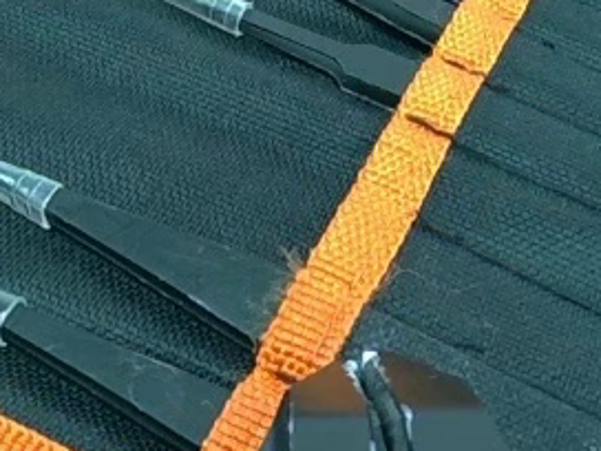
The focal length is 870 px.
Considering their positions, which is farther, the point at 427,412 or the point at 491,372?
the point at 491,372

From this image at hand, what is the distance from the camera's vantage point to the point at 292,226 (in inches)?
4.81

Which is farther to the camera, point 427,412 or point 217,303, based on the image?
point 217,303

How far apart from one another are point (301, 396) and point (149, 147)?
0.197ft

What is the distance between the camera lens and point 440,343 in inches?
4.39

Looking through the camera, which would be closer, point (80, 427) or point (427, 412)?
point (427, 412)

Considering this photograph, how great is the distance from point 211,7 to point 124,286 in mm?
53

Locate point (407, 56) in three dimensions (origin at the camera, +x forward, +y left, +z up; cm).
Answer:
(14.5, -1.7, 2.7)

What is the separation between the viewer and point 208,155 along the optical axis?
5.12 inches

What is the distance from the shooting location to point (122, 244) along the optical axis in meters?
0.116

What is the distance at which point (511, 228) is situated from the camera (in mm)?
124

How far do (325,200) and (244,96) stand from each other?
23 millimetres

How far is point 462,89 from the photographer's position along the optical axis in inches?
5.44

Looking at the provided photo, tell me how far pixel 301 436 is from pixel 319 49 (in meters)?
0.081

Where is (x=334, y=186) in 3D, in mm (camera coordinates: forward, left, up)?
(127, -5, 5)

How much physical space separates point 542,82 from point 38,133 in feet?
0.255

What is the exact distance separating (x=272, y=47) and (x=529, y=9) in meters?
0.045

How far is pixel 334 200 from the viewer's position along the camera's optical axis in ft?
0.411

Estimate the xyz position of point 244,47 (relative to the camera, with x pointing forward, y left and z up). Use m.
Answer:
(0.143, 0.009, 0.028)

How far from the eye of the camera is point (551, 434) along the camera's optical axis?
105mm

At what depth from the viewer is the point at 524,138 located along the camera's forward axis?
0.134 metres
